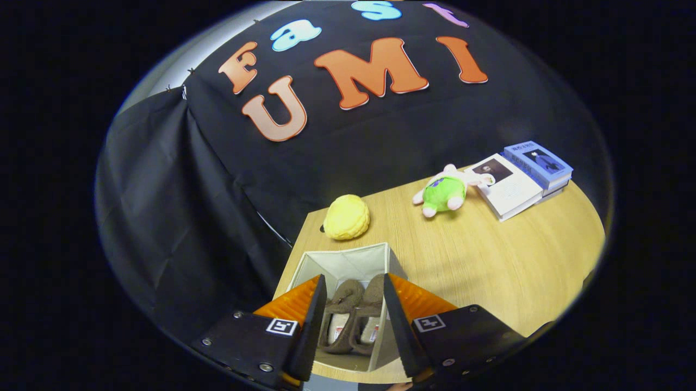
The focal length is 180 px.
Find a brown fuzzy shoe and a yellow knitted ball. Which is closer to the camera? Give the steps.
Brown fuzzy shoe: pixel (349, 292), depth ≈ 34.3 cm
Yellow knitted ball: pixel (346, 221), depth ≈ 53.6 cm
Depths: 34.3 < 53.6
Closer: brown fuzzy shoe
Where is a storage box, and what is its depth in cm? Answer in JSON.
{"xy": [356, 264], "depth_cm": 33.6}
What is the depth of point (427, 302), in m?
0.09
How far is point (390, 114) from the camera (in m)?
0.57
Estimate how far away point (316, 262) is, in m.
0.35
